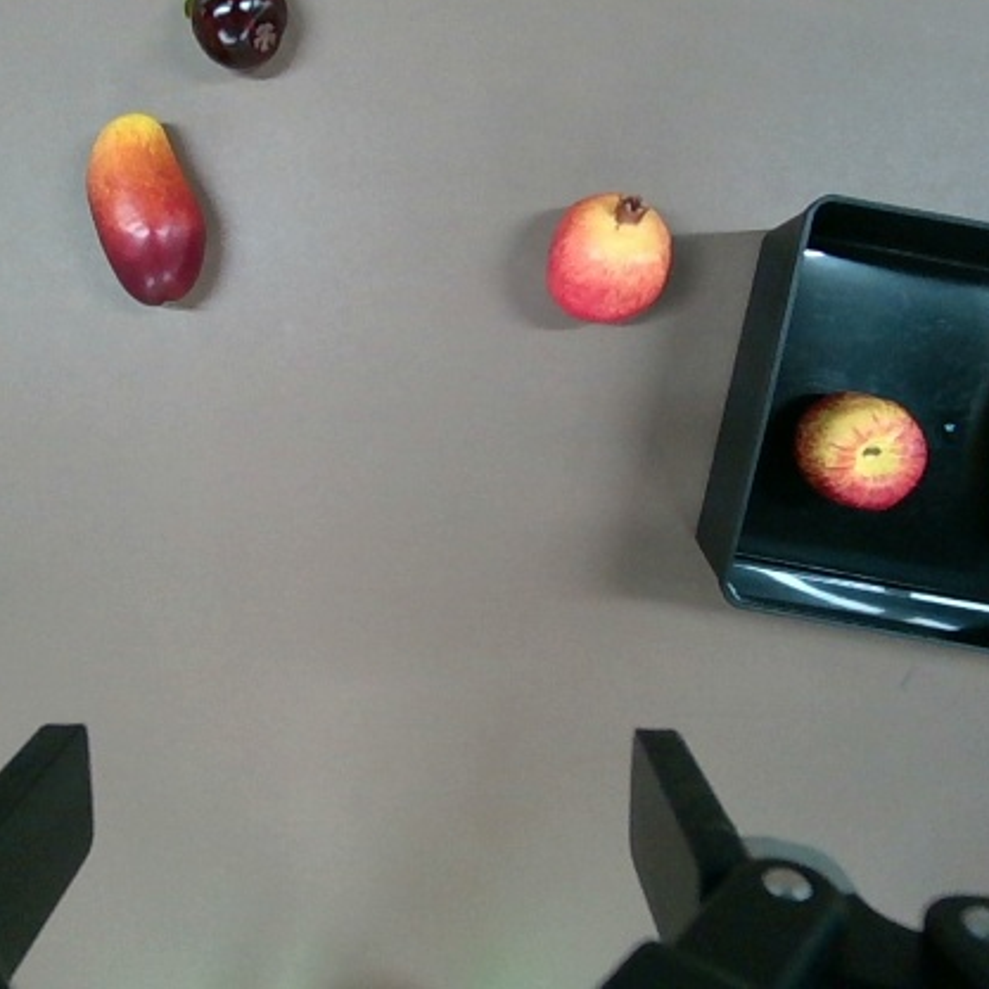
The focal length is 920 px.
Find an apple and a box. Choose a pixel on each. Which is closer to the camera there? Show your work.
Apple: at (613, 243), depth ≈ 54.5 cm
Box: at (914, 307), depth ≈ 61.0 cm
Comparison: 54.5 < 61.0
Closer to the camera: apple
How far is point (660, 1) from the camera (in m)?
0.592
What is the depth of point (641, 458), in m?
0.634
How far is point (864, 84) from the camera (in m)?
0.593
